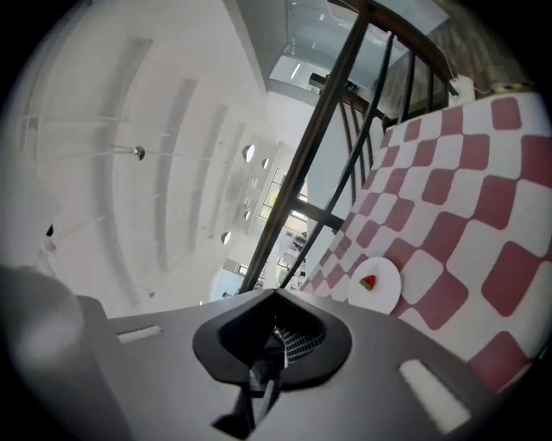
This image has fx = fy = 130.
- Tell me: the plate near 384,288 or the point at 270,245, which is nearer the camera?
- The plate near 384,288, I think.
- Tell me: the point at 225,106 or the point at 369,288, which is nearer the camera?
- The point at 369,288, I think.
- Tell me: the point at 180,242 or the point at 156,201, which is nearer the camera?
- The point at 156,201, I think.
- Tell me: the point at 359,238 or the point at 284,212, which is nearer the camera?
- The point at 359,238, I think.
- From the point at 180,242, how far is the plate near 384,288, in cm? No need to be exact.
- About 497 cm, straight-line.
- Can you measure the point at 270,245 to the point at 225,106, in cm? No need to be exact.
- Around 441 cm, point to point.
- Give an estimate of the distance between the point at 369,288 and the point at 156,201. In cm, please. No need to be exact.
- Around 399 cm.
